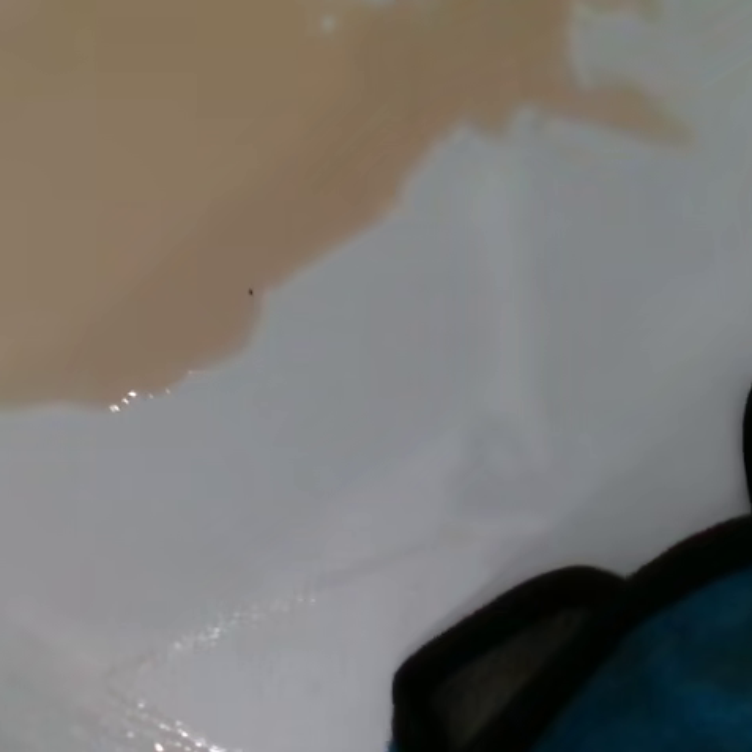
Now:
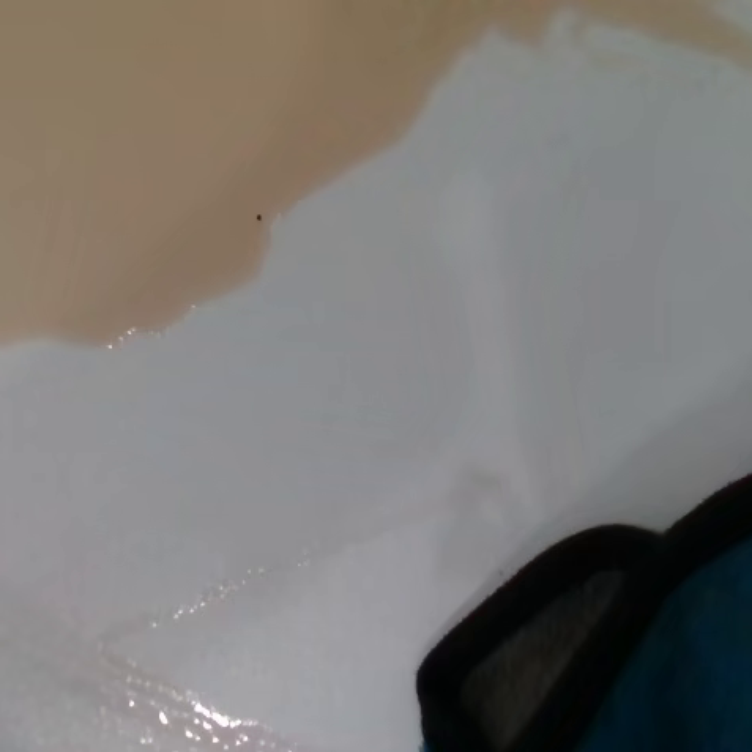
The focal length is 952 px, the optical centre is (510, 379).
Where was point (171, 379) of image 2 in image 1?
[186, 450]
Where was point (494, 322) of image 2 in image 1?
[474, 400]
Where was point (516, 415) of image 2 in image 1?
[493, 484]
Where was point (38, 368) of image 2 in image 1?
[68, 439]
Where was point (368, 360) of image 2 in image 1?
[362, 434]
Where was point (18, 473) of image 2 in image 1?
[49, 534]
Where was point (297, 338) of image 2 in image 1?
[298, 414]
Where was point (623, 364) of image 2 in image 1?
[590, 440]
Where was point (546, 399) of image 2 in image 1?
[520, 470]
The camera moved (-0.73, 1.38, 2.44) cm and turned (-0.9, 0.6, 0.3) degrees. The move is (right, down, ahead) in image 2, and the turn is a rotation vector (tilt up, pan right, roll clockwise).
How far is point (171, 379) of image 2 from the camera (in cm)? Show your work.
Match in image 1: (186, 450)
Lens distortion: small
Without the rotation = (186, 450) rotated by (0.9, -0.6, -0.3) degrees = (176, 437)
Shift in y = 437 − 379 = 58 px
Pixels from centre = 437 − 379 = 58 px
Depth = (focal length × move down − pixels from centre × move ahead) / shift = (952 × 1.38 − 58 × 2.44) / 58 = (1313.76 − 141.52) / 58 = 1172.24 / 58 = 20.2 cm
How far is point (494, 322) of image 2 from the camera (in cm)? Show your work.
Match in image 1: (474, 400)
Lens distortion: small
Without the rotation = (474, 400) rotated by (0.9, -0.6, -0.3) degrees = (464, 385)
Shift in y = 385 − 322 = 63 px
Pixels from centre = 385 − 379 = 6 px
Depth = (focal length × move down − pixels from centre × move ahead) / shift = (952 × 1.38 − 6 × 2.44) / 63 = (1313.76 − 14.64) / 63 = 1299.12 / 63 = 20.6 cm
